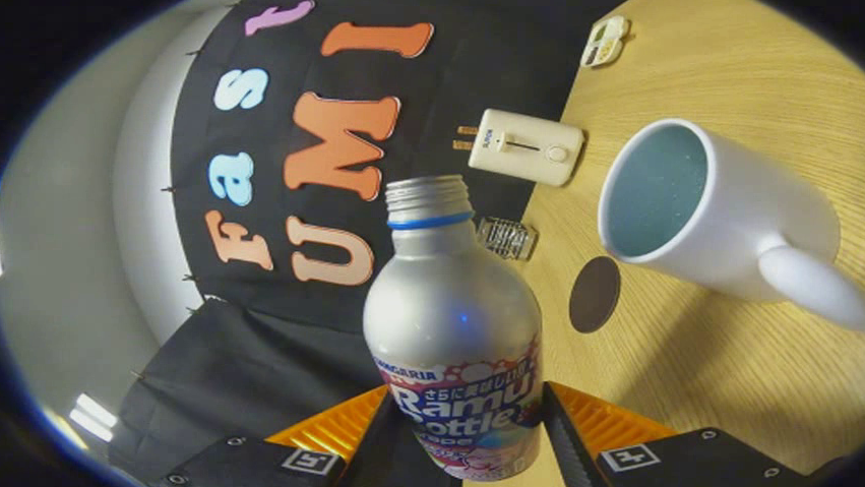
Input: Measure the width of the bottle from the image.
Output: 62 millimetres.
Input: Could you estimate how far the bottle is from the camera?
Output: 100 millimetres.
